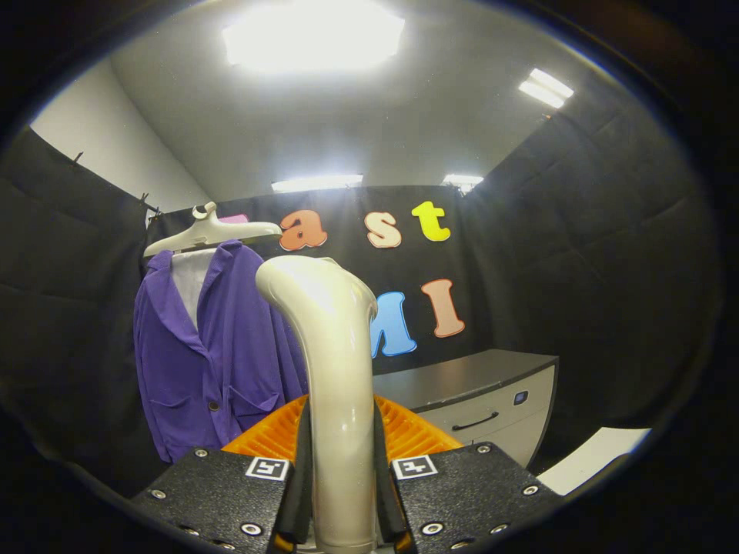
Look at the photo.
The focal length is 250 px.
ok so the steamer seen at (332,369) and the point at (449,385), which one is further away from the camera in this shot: point at (449,385)
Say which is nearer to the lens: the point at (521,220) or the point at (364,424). point at (364,424)
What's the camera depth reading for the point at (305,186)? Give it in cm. 312.9
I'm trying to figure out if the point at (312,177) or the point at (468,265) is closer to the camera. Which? point at (468,265)
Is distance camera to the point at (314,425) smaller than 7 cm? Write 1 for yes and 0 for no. 0
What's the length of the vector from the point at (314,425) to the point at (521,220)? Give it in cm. 118.0
